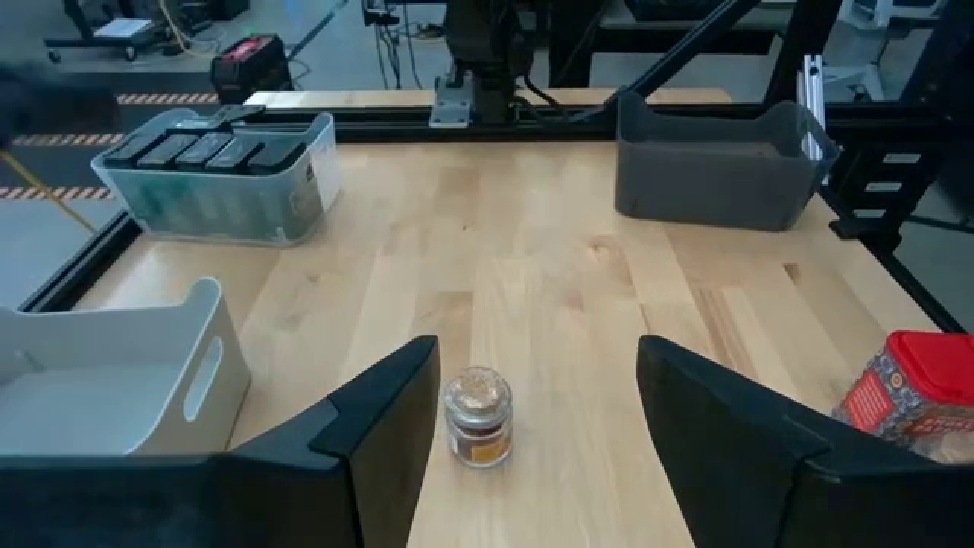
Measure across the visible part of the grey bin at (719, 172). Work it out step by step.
True size ~ 18.8 cm
Opposite edges: (618, 157), (828, 169)
Apparent size = sqrt((828 - 618)**2 + (169 - 157)**2) = 210 px
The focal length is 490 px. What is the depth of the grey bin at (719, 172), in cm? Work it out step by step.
Distance from the camera = focal length * true size / apparent size = 490 * 18.8 / 210 = 43.9 cm
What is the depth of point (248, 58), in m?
2.22
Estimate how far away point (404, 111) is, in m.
0.67
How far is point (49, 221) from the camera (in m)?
2.01
